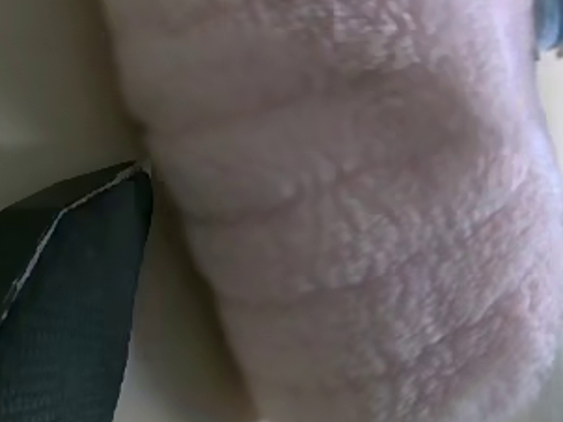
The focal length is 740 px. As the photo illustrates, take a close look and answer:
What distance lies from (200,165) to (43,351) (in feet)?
0.08

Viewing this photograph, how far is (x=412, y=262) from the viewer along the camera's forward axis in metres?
0.09

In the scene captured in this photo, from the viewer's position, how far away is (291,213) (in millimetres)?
83

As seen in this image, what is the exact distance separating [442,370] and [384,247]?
18 millimetres

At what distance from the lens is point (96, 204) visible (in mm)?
79

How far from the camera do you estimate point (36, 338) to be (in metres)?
0.07

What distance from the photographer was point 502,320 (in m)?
0.09

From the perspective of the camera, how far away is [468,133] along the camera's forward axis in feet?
0.26

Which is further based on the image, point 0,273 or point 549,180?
point 549,180

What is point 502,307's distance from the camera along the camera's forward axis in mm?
94

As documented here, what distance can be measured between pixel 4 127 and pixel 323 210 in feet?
0.12

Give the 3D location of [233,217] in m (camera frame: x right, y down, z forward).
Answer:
(-0.005, 0.001, 0.086)

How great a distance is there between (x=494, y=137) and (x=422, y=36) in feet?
0.05

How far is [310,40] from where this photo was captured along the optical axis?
8.1 centimetres

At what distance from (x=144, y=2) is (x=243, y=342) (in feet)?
0.14

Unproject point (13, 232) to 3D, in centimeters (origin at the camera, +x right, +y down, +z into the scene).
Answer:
(-2.5, 0.2, 7.3)

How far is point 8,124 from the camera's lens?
8.7 centimetres

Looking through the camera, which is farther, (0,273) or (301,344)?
(301,344)

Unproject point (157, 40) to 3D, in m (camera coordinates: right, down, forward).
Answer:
(-0.014, -0.020, 0.084)

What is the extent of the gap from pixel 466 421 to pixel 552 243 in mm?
25
